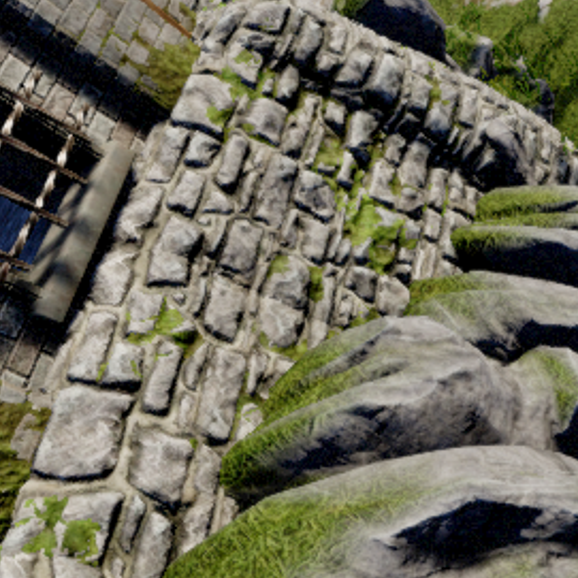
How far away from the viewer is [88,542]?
15.4 ft

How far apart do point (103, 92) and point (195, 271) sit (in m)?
1.88

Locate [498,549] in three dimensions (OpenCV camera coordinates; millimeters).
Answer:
(1396, 1726, 4324)

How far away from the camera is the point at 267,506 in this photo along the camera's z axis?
4494 mm

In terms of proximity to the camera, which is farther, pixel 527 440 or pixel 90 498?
pixel 527 440

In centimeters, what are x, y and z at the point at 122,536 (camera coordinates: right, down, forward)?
(-105, 165, 480)

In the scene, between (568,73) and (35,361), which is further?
(568,73)

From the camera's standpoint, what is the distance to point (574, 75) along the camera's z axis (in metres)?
10.3

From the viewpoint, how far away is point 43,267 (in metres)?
5.68

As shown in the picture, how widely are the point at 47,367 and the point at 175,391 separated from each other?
932 millimetres

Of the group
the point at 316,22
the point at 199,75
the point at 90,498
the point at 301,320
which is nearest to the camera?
the point at 90,498

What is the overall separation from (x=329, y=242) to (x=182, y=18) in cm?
280

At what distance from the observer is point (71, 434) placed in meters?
5.05

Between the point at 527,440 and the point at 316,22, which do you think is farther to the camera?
the point at 316,22

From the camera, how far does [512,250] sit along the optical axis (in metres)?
7.16

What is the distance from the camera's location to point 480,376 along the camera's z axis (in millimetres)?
5406

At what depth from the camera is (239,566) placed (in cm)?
424

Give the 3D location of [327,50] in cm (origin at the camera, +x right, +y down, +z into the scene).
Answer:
(46, -256, 739)

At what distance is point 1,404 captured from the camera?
4982 mm

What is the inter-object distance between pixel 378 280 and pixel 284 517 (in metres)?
3.12

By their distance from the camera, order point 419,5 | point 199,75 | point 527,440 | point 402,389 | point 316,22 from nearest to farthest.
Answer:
1. point 402,389
2. point 527,440
3. point 199,75
4. point 316,22
5. point 419,5

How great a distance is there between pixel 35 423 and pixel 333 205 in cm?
337

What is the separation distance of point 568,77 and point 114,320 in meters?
8.14
